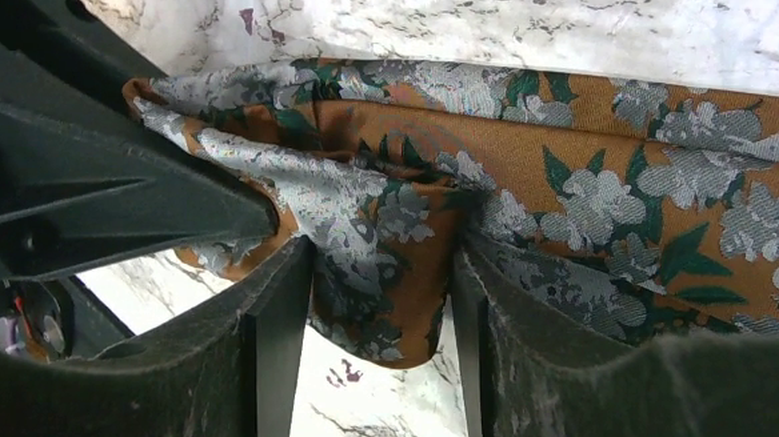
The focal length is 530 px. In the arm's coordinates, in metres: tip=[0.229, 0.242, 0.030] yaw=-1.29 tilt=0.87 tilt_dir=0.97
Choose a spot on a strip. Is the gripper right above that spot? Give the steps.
Strip: at (600, 179)
Going straight down, the gripper lands at: (383, 250)
Gap right in the picture ~ 0.057 m
Gap up in the picture ~ 0.026 m
Picture right, in the arm's axes = (cos(yaw), sin(yaw)) = (cos(-1.29), sin(-1.29)) = (0.277, -0.961)
Picture up, in the arm's axes = (-sin(yaw), cos(yaw)) = (0.961, 0.277)
Move = gap right * picture right + gap up * picture up = 0.057 * (0.277, -0.961) + 0.026 * (0.961, 0.277) = (0.041, -0.048) m
Goal = tip + move = (0.229, 0.242) + (0.041, -0.048) = (0.270, 0.194) m
Distance to move = sqrt(0.041**2 + (-0.048)**2) = 0.063 m
Lined up (within 0.02 m)? 0.063 >= 0.02, so no
